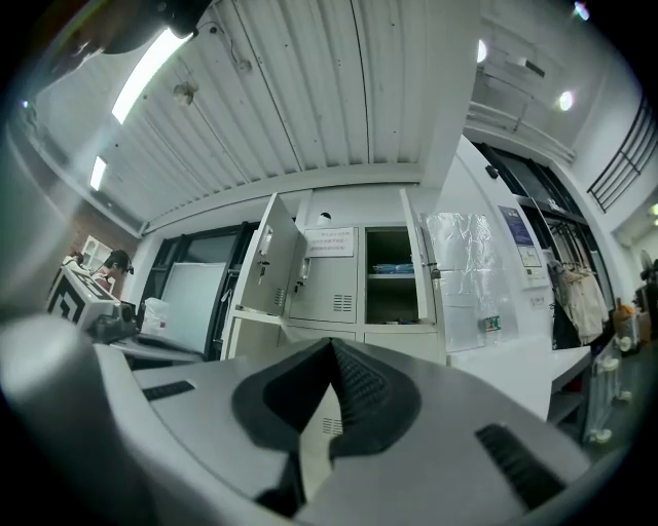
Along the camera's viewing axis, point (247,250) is 193.1 centimetres out.
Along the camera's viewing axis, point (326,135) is 118.1 centimetres out.
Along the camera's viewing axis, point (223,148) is 123.8 centimetres out.
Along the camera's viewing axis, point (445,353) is 42.1 centimetres out.
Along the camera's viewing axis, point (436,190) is 128.1 centimetres out.
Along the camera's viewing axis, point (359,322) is 52.9 centimetres out.
